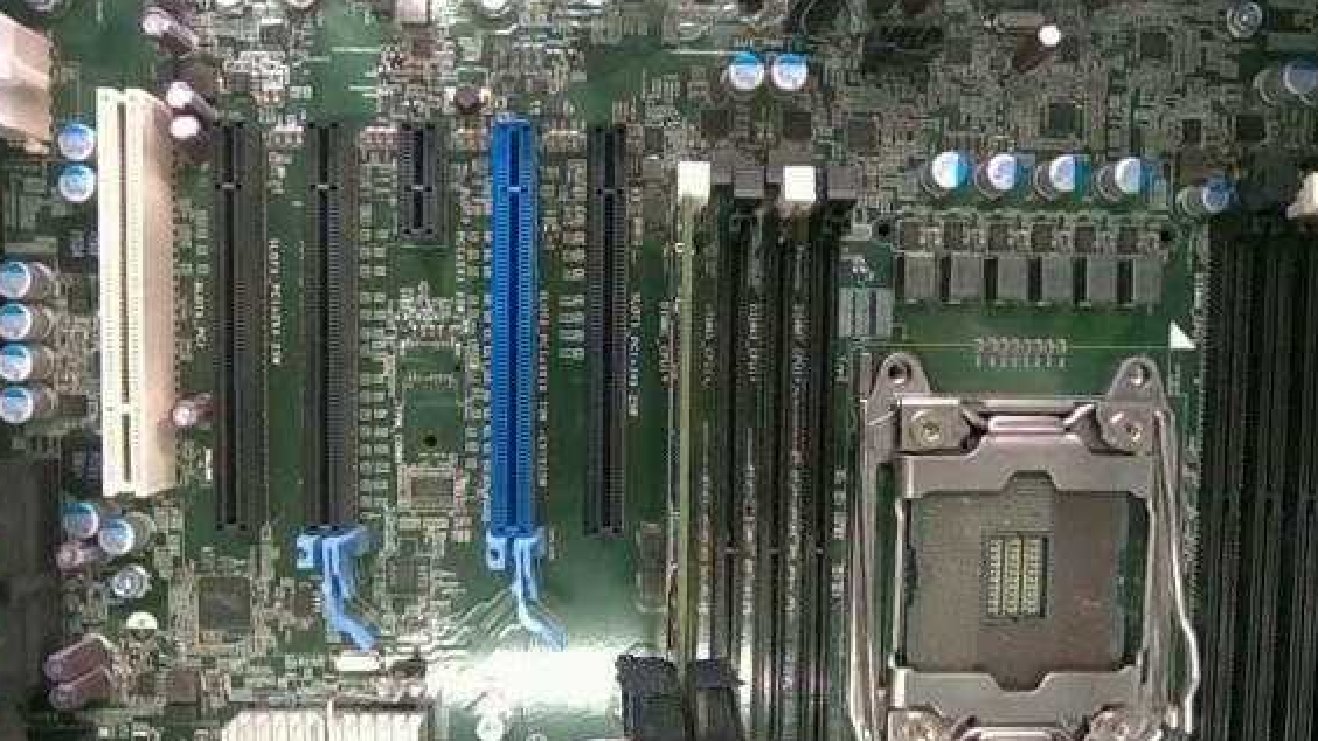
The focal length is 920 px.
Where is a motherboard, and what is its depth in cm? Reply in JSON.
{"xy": [531, 314], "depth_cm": 19.9}
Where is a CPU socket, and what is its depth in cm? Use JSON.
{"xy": [1020, 601], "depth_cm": 21.2}
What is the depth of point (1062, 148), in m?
0.21
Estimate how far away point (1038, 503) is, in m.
0.21
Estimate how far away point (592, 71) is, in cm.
20.6
